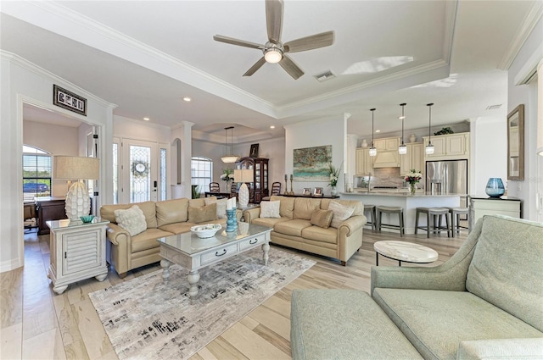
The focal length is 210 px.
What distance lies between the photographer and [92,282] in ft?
8.27

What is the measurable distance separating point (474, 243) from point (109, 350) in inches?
109

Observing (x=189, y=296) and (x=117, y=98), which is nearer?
(x=189, y=296)

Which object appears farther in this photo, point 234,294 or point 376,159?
point 376,159

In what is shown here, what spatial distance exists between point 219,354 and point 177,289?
107 centimetres

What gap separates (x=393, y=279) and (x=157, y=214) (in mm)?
3367

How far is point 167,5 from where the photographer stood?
7.27 ft

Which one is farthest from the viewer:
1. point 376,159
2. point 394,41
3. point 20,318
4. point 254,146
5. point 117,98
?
point 254,146

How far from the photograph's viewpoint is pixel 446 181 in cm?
592

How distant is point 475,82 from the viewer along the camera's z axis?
343 cm

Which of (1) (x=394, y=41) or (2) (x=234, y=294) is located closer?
(2) (x=234, y=294)

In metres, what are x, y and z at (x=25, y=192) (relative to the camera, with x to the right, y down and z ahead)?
(-6.61, 0.34, 5.69)

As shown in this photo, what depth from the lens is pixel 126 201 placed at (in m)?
5.64

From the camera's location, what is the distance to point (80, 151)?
6051mm

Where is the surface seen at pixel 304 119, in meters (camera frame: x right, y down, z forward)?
(0.86, -1.58, 5.58)

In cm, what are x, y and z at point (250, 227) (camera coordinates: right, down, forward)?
(-30, 69, 311)

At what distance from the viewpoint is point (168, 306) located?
2072 mm

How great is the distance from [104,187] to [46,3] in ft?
10.7

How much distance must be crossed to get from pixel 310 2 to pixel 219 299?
10.6 ft

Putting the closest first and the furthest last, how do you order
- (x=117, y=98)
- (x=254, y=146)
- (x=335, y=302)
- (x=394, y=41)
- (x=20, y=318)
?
(x=335, y=302)
(x=20, y=318)
(x=394, y=41)
(x=117, y=98)
(x=254, y=146)

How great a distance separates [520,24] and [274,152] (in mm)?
6728

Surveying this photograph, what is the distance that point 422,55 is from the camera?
3129 millimetres

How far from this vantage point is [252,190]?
7945 mm
